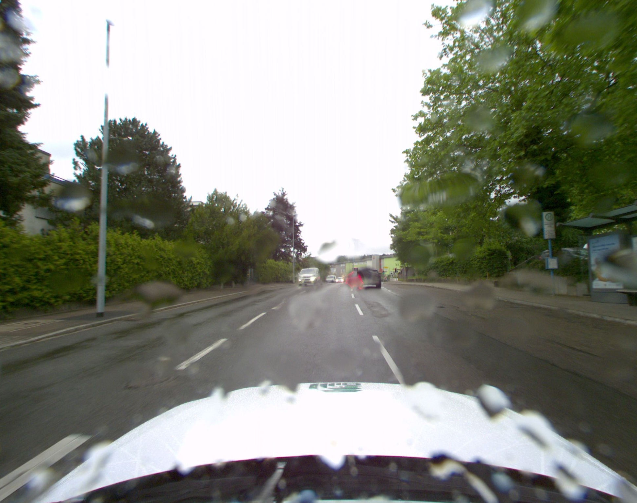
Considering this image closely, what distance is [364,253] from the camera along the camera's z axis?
991 inches

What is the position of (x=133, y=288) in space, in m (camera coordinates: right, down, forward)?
(-8.95, 1.78, 15.74)

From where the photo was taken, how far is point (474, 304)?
12148 mm

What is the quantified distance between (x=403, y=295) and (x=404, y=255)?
1931 inches

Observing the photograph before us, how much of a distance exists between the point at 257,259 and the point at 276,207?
22.2 m

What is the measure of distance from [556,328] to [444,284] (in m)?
16.8

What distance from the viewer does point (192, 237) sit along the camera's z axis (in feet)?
77.0

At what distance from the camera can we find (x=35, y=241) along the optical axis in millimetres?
11045

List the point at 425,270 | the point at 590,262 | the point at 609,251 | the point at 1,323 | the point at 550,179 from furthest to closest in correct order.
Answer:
the point at 425,270, the point at 550,179, the point at 590,262, the point at 609,251, the point at 1,323

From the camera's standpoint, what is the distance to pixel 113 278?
14.2 meters

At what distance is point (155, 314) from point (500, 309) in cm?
1220

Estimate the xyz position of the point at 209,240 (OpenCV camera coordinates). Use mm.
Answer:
(-8867, -844, 26513)

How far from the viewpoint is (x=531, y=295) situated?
13.2 m

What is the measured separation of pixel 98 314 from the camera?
35.1 feet

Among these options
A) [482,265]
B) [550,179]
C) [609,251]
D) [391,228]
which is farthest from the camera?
[391,228]

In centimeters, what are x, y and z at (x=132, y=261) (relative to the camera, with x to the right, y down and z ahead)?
(-879, 47, 1544)

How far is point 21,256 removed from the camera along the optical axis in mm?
10153

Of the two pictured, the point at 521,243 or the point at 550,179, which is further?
the point at 521,243

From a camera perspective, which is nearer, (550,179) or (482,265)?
(550,179)

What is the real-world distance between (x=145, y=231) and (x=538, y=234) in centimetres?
2291

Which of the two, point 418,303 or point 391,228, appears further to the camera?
point 391,228

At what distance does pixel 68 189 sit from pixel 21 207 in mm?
12858

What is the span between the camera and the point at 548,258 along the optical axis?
1285 centimetres
